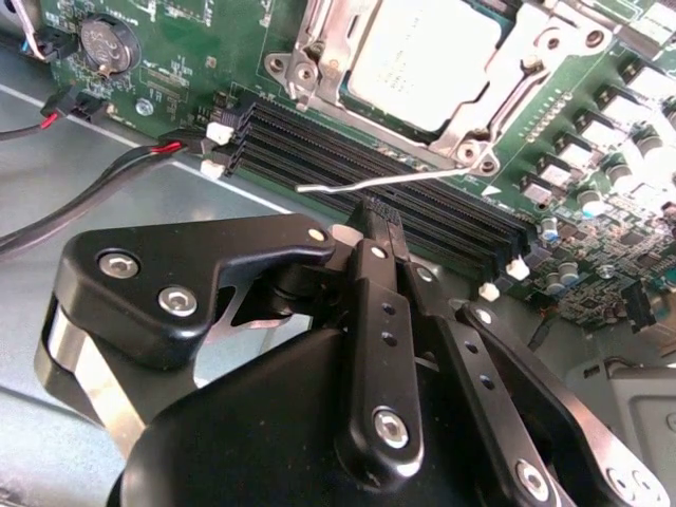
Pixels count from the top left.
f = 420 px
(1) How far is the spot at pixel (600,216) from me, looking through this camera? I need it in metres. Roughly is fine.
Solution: approximately 0.18 m
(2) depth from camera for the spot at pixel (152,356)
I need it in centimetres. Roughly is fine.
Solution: approximately 7 cm
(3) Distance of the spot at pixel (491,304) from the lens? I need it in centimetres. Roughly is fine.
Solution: approximately 22 cm
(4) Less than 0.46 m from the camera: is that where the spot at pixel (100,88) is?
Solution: yes
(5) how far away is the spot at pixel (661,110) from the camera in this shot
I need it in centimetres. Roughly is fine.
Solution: approximately 14 cm
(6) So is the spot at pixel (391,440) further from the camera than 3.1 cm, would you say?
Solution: yes
